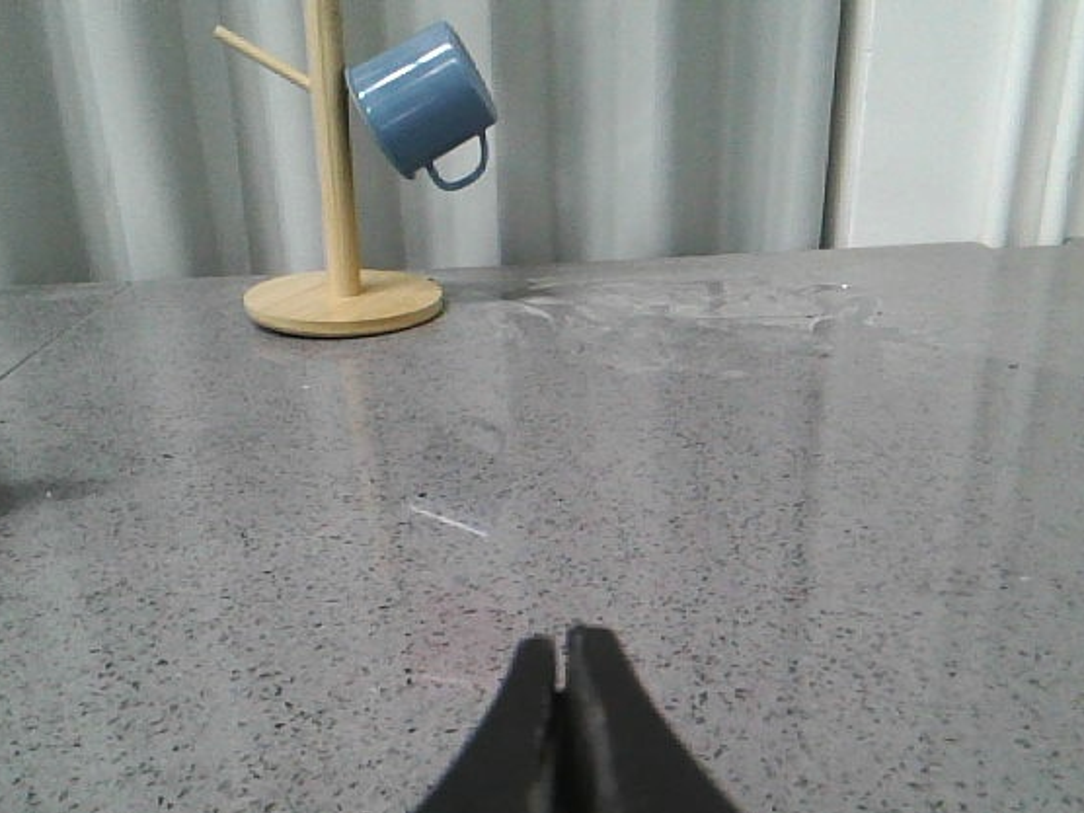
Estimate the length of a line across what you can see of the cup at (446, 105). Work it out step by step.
True size ~ 7.0 cm
Opposite edges: (379, 141), (484, 86)
Size in the image = sqrt((484 - 379)**2 + (141 - 86)**2) = 119 px
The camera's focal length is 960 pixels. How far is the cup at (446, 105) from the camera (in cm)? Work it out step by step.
Distance from the camera = focal length * true size / size in the image = 960 * 7.0 / 119 = 56.5 cm
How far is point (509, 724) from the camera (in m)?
0.089
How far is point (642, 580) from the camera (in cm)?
31.9
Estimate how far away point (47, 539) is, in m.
0.355
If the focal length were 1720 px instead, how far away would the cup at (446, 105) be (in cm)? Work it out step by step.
Distance from the camera = focal length * true size / size in the image = 1720 * 7.0 / 119 = 101.2 cm
